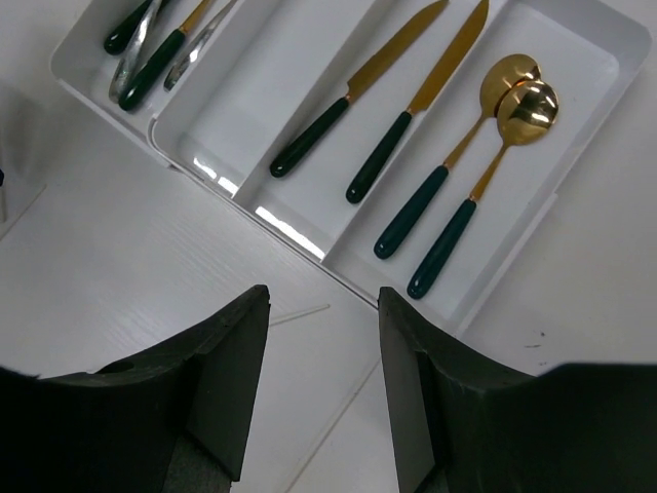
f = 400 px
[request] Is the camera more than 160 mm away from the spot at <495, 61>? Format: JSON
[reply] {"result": true}
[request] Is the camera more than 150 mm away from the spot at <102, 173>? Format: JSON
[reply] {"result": true}
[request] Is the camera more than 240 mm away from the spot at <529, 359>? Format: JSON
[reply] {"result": true}
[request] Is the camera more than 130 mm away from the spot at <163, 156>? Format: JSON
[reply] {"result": true}
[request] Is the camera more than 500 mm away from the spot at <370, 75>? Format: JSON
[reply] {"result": false}
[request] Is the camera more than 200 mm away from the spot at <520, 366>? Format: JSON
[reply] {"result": true}
